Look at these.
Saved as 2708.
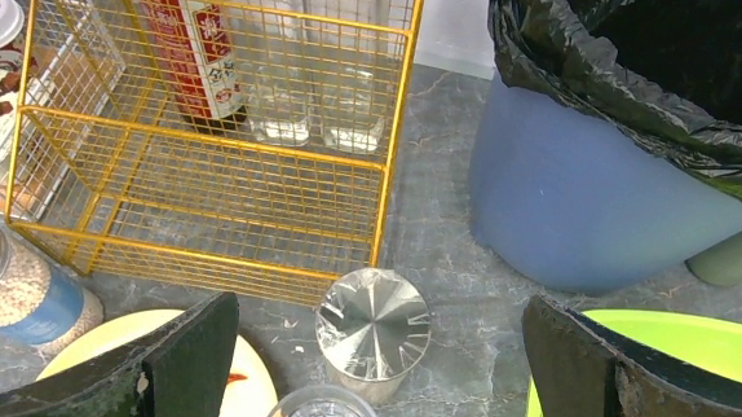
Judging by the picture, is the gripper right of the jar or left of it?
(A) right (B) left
(A)
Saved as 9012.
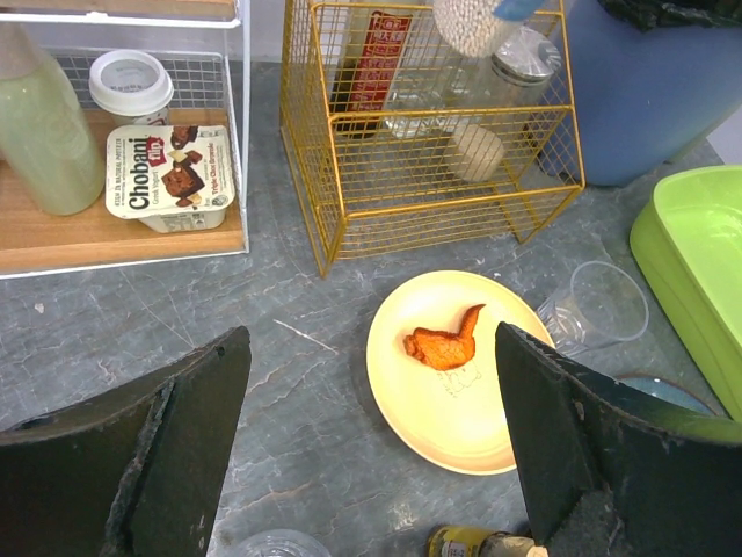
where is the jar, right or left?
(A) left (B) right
(A)
